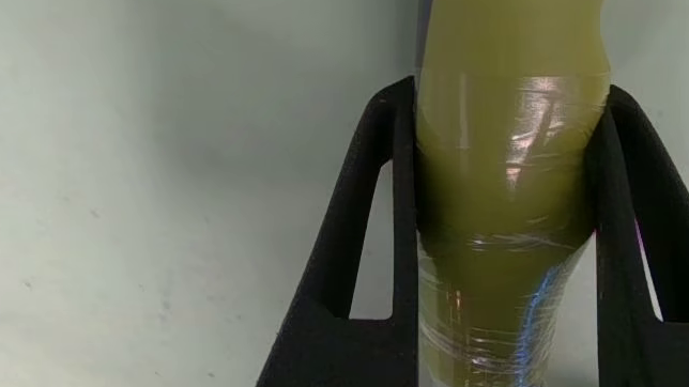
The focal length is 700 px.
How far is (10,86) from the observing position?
0.145 metres

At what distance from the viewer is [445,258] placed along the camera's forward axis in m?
0.118

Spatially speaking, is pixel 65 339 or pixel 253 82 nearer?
pixel 253 82

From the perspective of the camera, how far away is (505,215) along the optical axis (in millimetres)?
110

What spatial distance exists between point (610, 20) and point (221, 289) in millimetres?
98

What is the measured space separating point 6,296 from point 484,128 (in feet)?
0.370

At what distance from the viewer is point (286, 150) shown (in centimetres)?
14.5

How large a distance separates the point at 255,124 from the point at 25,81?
45mm

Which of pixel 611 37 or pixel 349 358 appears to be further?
pixel 611 37

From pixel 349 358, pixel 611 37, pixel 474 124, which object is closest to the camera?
pixel 349 358

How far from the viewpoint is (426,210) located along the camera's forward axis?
117 mm

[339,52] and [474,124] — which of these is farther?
[339,52]

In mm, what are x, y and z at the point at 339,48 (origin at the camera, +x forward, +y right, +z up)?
(138, -1, 29)

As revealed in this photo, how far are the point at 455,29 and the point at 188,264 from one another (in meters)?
0.082

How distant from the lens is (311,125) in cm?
14.3

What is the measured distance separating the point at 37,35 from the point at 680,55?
0.126 metres

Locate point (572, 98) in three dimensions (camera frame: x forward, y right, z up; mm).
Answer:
(104, 36, 15)

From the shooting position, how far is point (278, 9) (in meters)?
0.137

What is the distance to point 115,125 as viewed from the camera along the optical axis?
0.147m

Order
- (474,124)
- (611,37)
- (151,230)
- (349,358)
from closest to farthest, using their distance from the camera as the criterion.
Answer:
(349,358) < (474,124) < (611,37) < (151,230)

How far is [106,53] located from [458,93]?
2.93 inches

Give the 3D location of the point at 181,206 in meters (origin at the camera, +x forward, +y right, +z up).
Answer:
(0.151, -0.033, -0.002)

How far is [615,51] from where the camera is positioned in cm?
12.9
